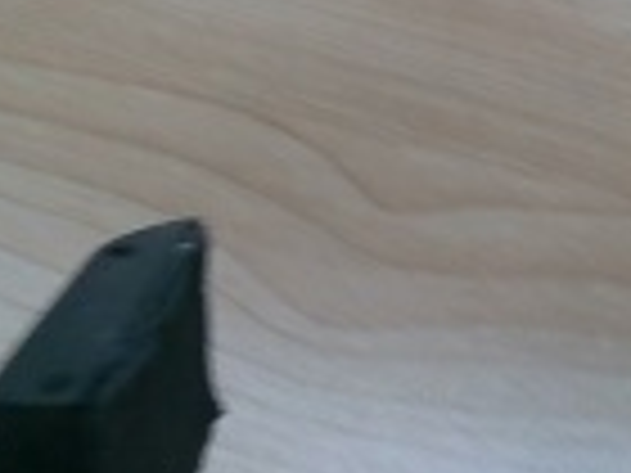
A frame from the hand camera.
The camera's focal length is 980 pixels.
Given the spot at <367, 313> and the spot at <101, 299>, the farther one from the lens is the spot at <367, 313>.
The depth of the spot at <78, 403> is 7.0 cm.
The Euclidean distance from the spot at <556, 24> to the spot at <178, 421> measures 13.6 cm.
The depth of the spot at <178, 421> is 8.8 cm.
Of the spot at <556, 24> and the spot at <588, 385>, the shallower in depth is the spot at <588, 385>.
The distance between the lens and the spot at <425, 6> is 20.0 cm.
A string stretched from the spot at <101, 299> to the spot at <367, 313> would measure 8.4 cm.
